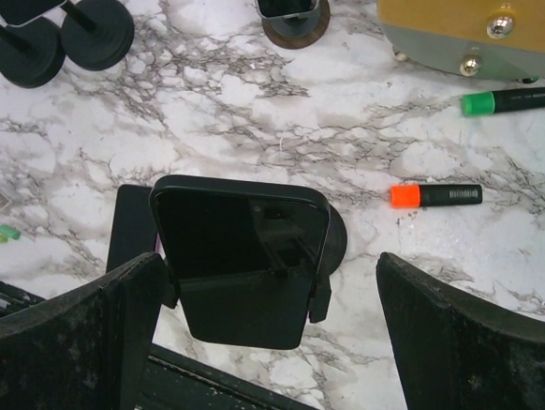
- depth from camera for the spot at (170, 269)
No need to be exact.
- Close to 0.18m.
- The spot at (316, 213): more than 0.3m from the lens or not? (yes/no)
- No.
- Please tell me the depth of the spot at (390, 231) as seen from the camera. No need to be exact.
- About 0.45m.
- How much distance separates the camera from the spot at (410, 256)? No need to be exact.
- Roughly 0.44m.
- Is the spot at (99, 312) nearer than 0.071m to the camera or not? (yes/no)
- No.
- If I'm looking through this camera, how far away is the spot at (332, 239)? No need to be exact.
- The camera is 0.45m from the spot at (332, 239).
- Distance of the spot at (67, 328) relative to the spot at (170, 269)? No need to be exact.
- 0.10m
